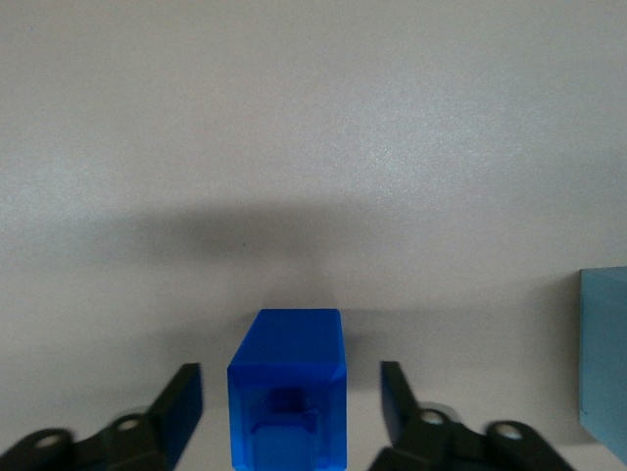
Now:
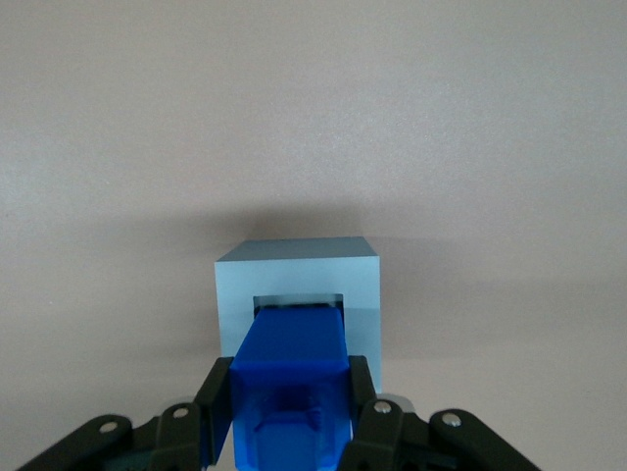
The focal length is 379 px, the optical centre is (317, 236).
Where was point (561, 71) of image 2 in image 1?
out of view
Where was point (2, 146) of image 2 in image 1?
[250, 151]
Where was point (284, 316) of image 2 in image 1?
moved
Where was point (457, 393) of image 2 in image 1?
out of view
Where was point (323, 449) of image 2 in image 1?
moved
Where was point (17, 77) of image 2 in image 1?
[277, 54]
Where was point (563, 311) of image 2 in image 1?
out of view
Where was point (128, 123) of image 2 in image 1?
[430, 113]
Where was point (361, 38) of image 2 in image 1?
out of view
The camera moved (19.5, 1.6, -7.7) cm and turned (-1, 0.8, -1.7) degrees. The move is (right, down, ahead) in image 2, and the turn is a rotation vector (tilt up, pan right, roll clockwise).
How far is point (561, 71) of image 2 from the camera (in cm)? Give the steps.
In image 1: out of view, so can't triangulate
Depth ≈ 26.4 cm
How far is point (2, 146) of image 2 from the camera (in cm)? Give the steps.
In image 1: (250, 151)
Lens distortion: small
Without the rotation = (250, 151) rotated by (1, -0.8, 1.7) degrees = (247, 142)
Parallax in x = 247 - 2 = 245 px
Pixels from centre = 247 - 317 = -70 px
Depth = (focal length × move right - pixels from centre × move ahead) / parallax = (379 × 19.5 - (-70) × (-7.7)) / 245 = (7390.5 - 539) / 245 = 6851.5 / 245 = 28.0 cm
